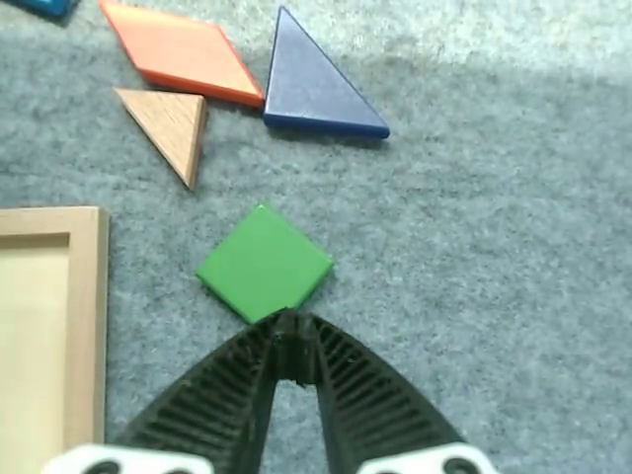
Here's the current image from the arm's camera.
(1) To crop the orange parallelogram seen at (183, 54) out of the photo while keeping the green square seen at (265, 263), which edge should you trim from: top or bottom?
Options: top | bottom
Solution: top
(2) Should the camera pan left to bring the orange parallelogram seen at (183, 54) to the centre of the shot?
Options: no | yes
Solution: yes
